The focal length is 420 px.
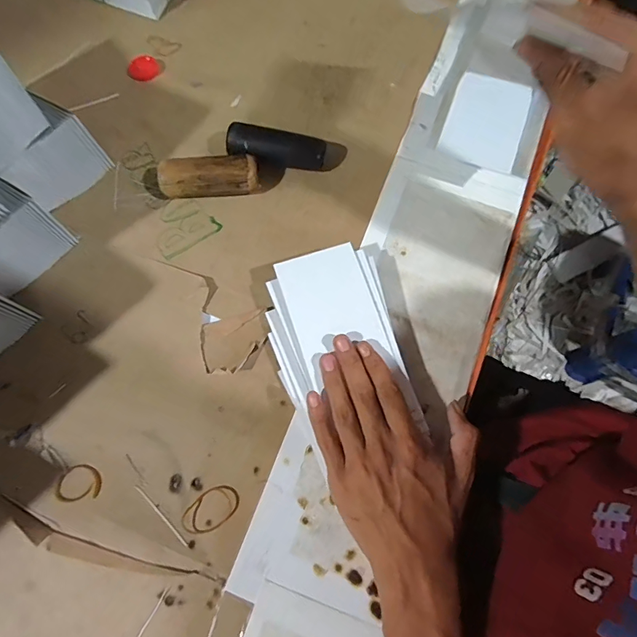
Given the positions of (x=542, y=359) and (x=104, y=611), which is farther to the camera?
(x=542, y=359)

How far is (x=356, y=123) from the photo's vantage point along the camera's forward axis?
47.9cm

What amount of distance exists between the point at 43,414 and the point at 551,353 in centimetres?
117.3

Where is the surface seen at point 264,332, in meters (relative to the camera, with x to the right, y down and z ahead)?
(-0.052, 0.014, 0.398)

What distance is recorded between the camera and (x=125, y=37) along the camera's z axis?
1.731 feet

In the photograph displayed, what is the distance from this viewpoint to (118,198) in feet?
1.469

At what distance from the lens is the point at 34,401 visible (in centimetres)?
38.1

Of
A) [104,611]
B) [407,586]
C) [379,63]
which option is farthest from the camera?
[379,63]

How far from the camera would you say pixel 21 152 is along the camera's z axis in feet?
1.242

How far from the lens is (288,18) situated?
0.517m

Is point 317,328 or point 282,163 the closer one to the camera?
point 317,328

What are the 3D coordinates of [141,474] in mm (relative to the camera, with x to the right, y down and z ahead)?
(-154, 136, 362)

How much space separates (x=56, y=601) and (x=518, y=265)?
1187 millimetres

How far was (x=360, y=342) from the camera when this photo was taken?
1.195 feet

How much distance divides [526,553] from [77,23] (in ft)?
2.469

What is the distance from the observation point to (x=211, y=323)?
0.403 metres

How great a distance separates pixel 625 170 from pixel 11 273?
1.672 ft

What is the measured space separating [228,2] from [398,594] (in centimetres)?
65.5

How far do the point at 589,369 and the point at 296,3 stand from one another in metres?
1.109

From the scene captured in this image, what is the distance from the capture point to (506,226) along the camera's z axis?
437 millimetres

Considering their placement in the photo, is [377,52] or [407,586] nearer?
[407,586]

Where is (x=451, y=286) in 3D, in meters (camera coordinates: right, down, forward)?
(0.133, -0.032, 0.415)

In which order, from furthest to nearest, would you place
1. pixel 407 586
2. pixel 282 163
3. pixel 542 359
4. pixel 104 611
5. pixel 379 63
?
pixel 542 359 → pixel 379 63 → pixel 282 163 → pixel 104 611 → pixel 407 586
